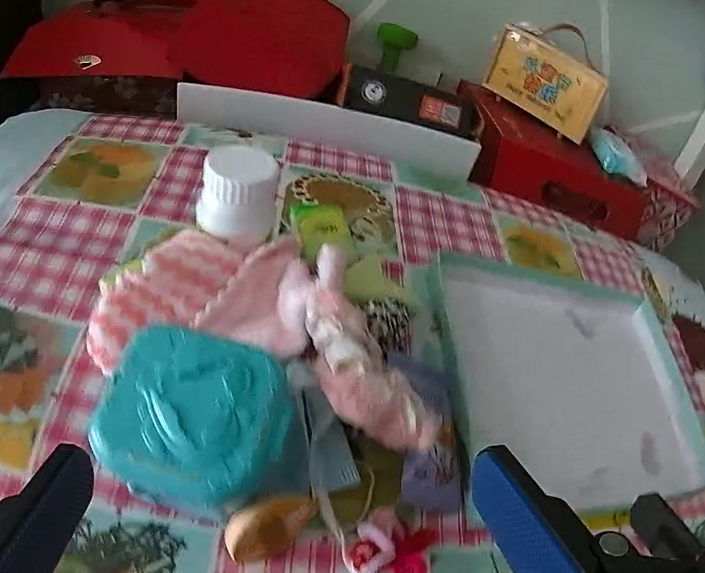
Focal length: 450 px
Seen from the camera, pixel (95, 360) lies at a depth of 10.4in.
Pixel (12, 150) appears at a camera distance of 15.3in.
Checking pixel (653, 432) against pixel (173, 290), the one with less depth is pixel (173, 290).
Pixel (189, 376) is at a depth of 7.5in.
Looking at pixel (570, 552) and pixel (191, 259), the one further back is pixel (191, 259).
